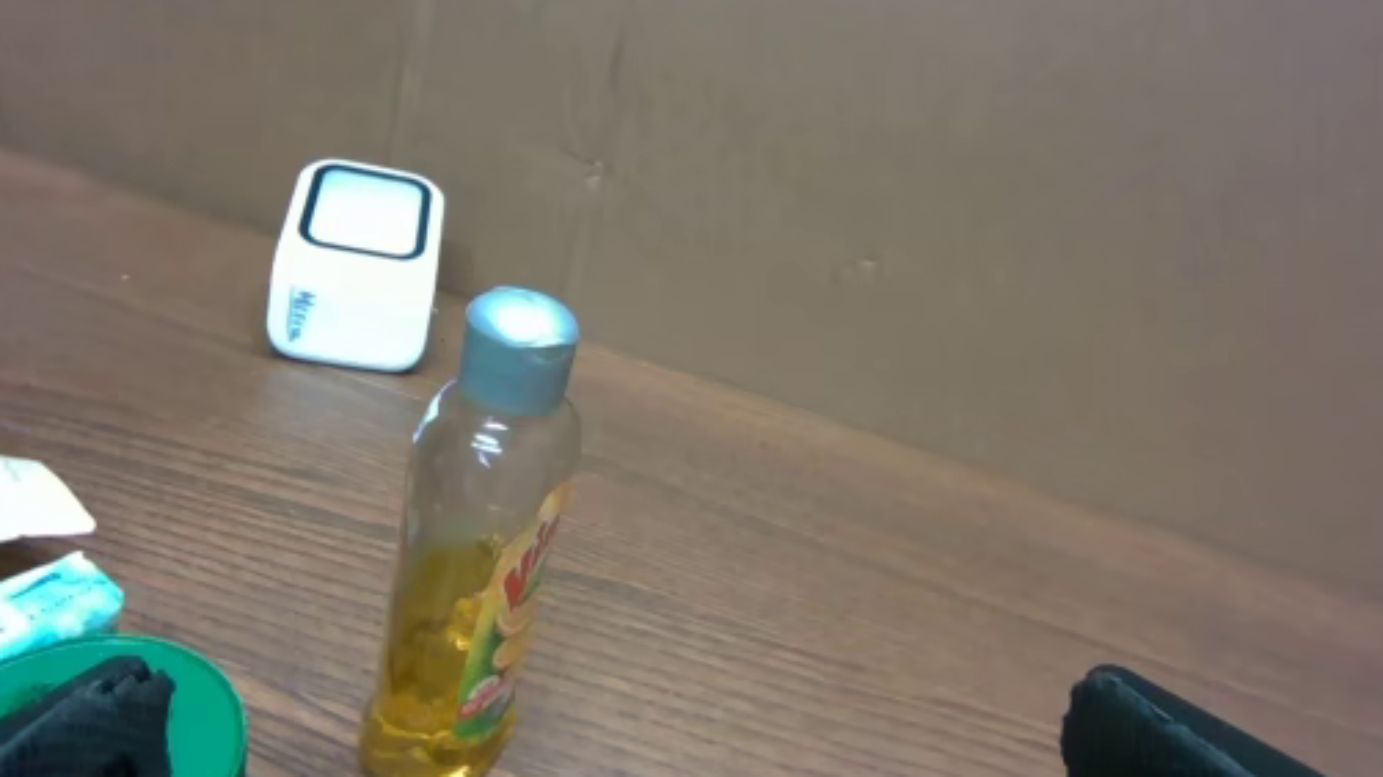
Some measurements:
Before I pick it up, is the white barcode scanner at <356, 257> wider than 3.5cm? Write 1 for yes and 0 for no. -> 1
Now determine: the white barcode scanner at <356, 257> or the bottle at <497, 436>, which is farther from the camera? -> the white barcode scanner
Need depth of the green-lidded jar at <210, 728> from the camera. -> about 19cm
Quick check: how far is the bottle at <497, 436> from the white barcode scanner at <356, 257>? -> about 31cm
